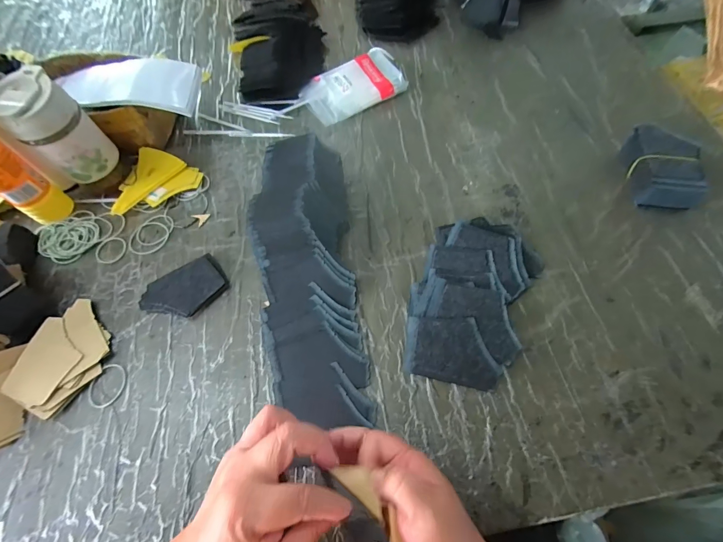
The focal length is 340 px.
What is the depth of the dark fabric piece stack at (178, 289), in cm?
44.0
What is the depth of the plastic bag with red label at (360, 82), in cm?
59.5
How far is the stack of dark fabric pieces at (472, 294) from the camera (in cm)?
41.8
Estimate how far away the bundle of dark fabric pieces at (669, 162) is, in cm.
46.5
